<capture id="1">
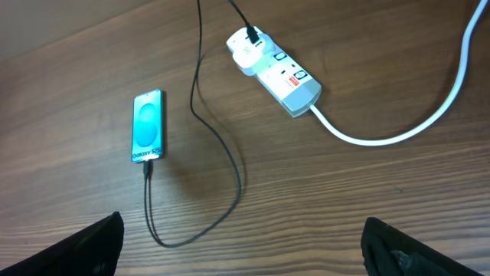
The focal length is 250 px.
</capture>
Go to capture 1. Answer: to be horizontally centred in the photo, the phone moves right.
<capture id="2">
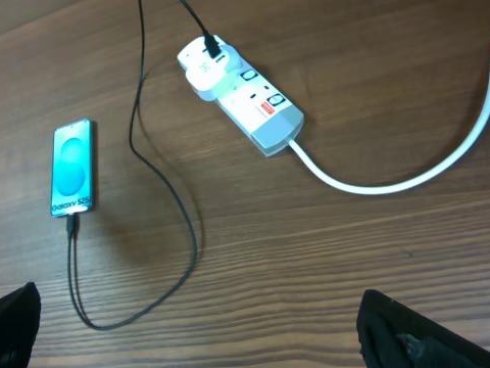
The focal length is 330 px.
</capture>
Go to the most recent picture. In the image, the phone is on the left.
